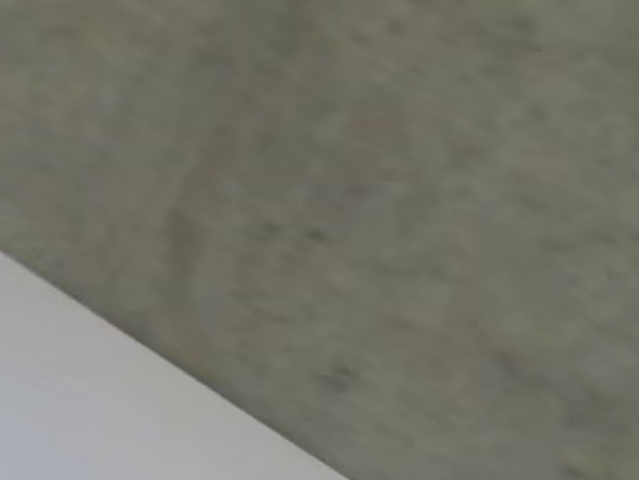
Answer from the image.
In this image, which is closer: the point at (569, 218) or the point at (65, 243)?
the point at (569, 218)
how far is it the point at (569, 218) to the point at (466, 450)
20.9 cm
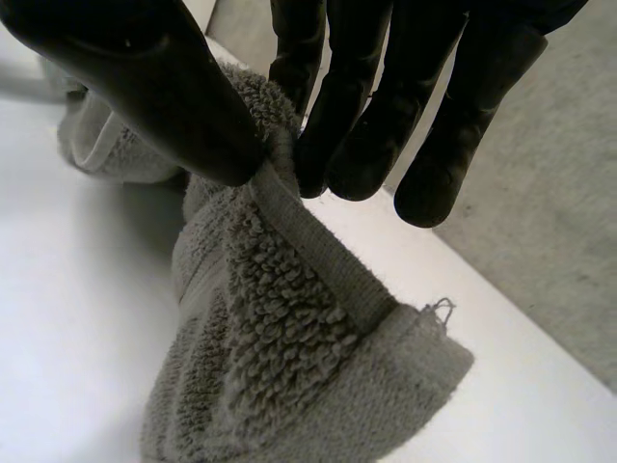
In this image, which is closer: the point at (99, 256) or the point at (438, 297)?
the point at (99, 256)
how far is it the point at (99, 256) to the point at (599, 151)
65.3 cm
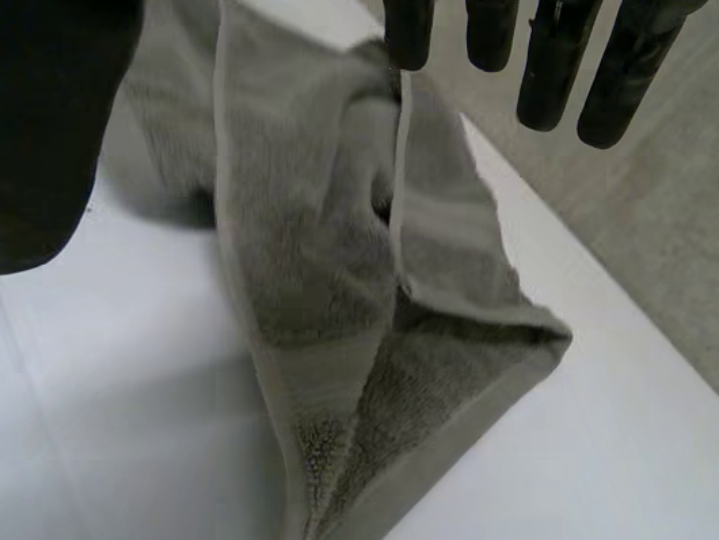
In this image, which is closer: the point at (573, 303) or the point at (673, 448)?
the point at (673, 448)
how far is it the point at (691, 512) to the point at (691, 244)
26.9 cm
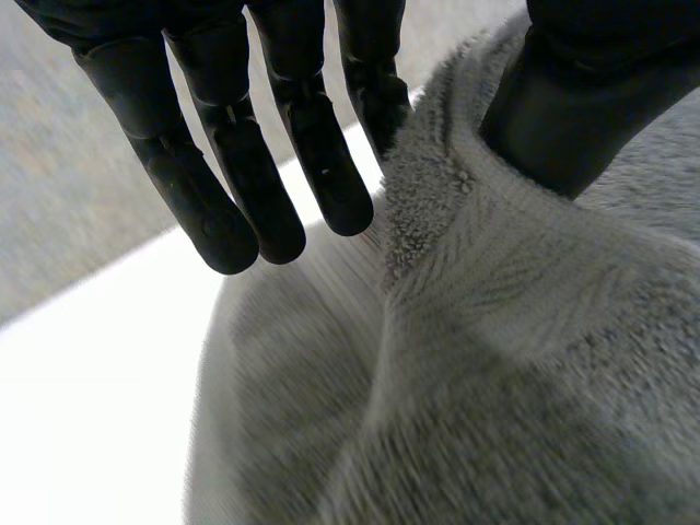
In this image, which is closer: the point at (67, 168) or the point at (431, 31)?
the point at (67, 168)
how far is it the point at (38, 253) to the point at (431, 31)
66.3 cm
